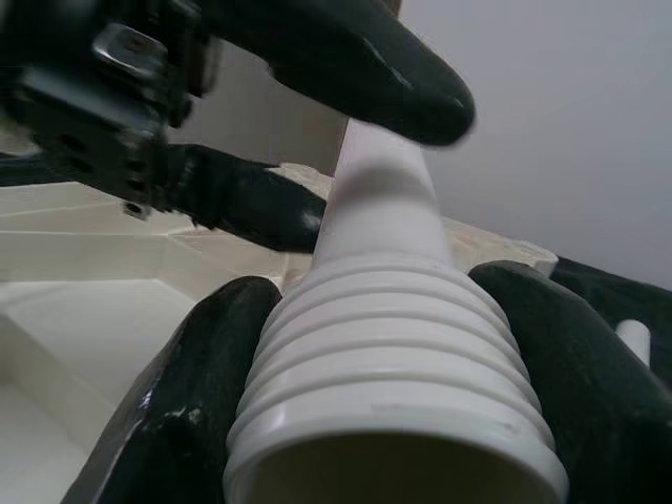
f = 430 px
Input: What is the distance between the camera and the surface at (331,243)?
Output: About 3.6 inches
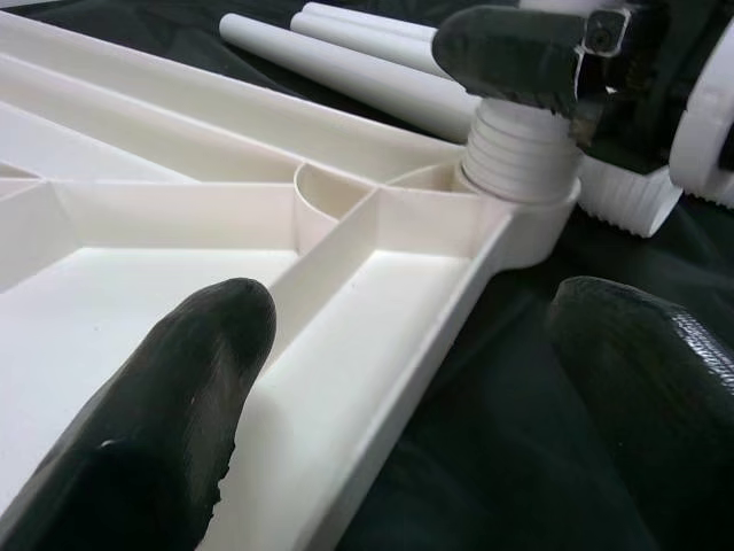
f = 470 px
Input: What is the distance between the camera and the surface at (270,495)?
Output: About 4.0 inches
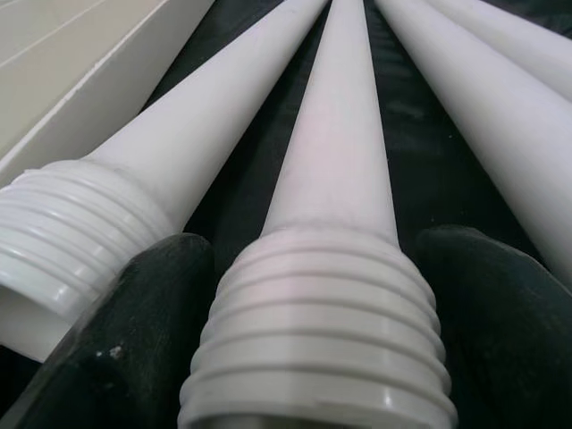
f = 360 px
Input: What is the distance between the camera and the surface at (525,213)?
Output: About 4.2 inches
